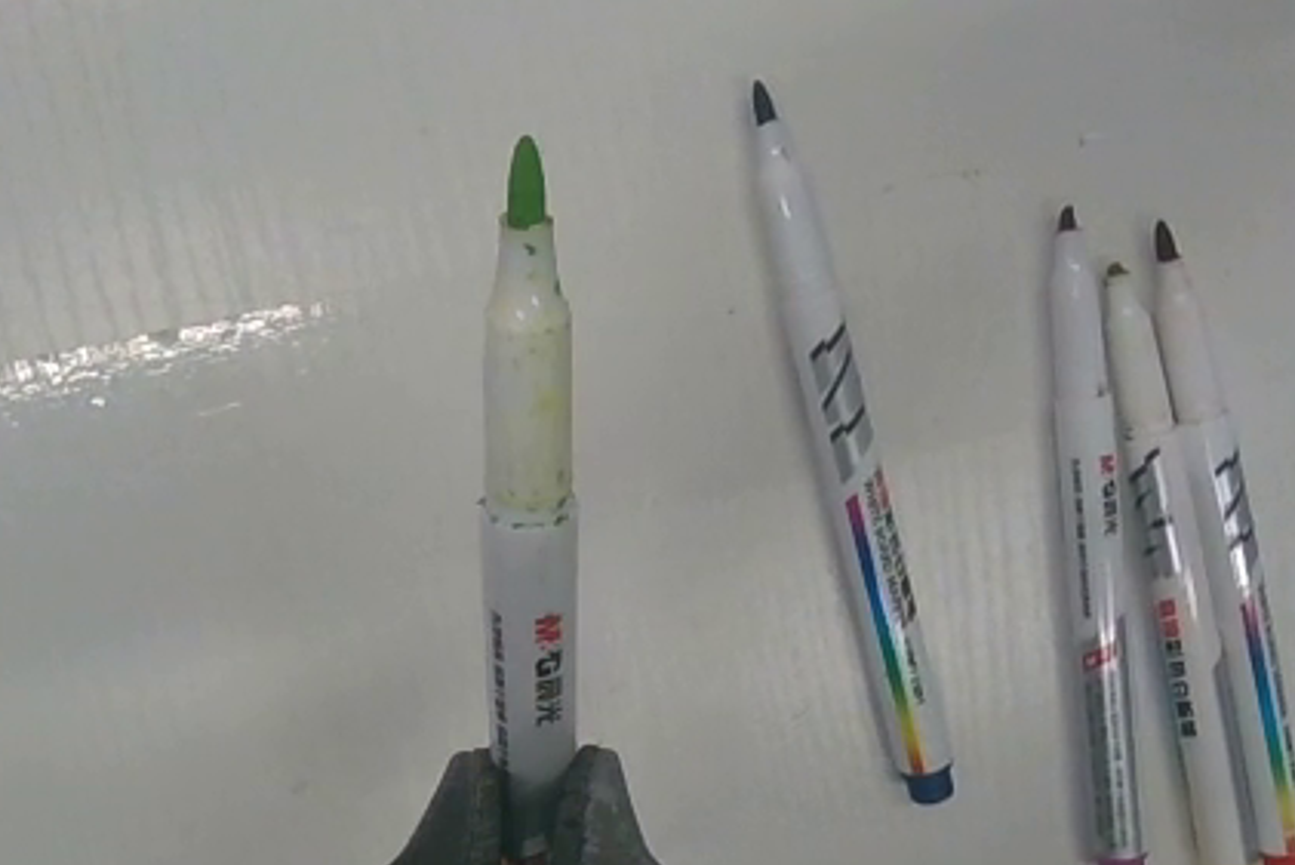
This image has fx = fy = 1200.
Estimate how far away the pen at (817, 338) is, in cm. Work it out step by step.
Actual size: about 13.4 cm
Opposite edges: (754, 84), (933, 801)
Apparent size = sqrt((933 - 754)^2 + (801 - 84)^2) = 739 px
Distance = focal length * actual size / apparent size = 1200 * 13.4 / 739 = 21.8 cm
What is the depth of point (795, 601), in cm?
22.5
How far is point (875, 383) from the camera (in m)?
0.216
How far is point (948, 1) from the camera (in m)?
0.200
